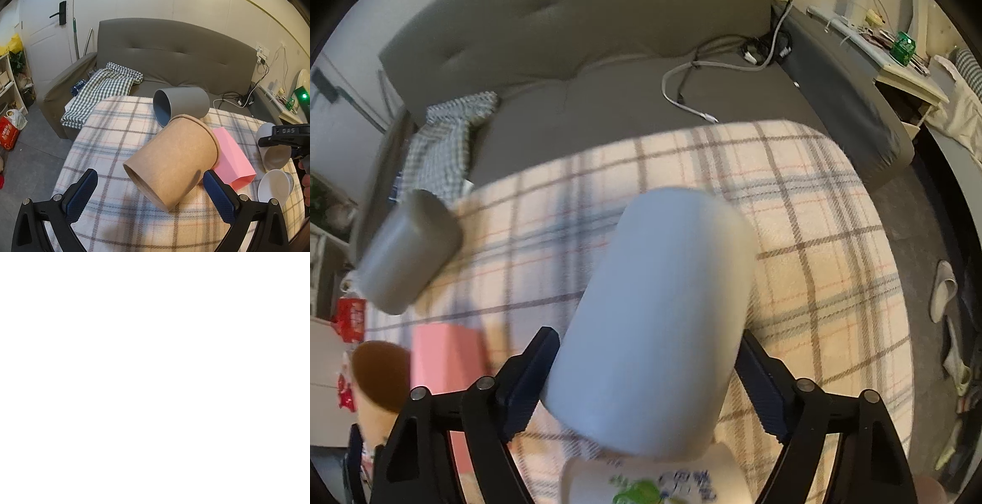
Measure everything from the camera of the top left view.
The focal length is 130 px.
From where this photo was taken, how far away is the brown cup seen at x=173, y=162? ~11.2 centimeters
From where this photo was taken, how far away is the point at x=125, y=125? ~24.0 centimeters
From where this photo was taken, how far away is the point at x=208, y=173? ~9.7 centimeters
